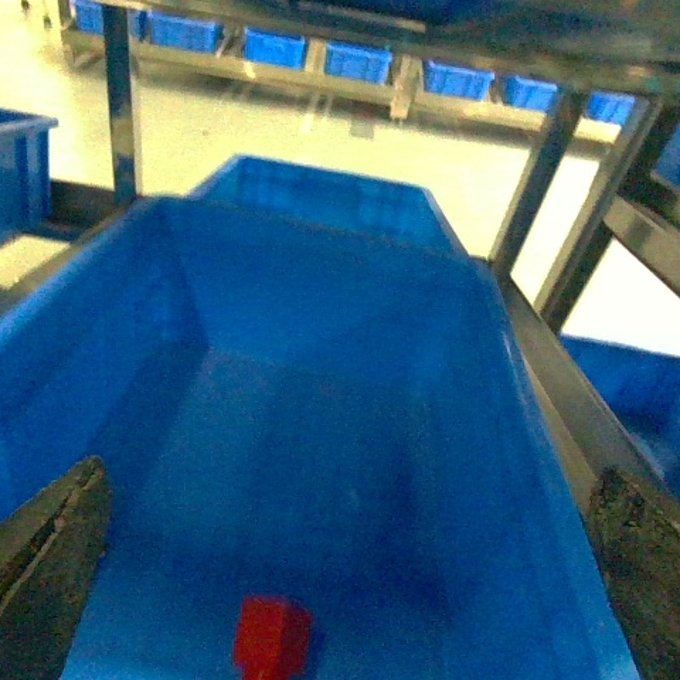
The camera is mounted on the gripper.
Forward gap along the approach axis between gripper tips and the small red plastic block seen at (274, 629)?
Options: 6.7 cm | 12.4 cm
12.4 cm
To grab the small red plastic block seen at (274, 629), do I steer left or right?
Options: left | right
left
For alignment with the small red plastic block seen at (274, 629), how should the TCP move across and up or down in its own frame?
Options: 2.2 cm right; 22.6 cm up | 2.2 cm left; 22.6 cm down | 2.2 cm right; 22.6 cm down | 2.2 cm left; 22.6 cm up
2.2 cm left; 22.6 cm down
